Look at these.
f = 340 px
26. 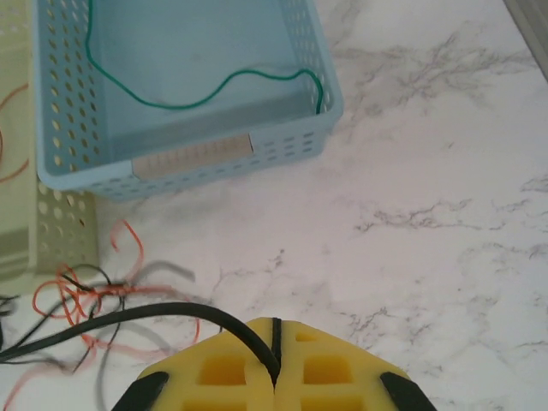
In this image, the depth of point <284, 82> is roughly 12.5 in.
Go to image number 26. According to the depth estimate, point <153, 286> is 11.2 in from the camera.
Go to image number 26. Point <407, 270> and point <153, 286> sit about 8.2 in from each other.
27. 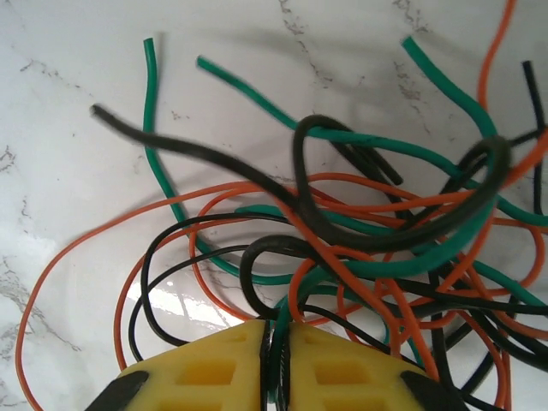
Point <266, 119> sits 4.3 in from the camera.
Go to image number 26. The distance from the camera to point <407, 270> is 10.6 in.
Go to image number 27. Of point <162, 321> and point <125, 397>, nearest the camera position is point <125, 397>.
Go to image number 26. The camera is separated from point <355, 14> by 13.2 in.
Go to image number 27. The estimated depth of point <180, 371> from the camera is 2.7 in.
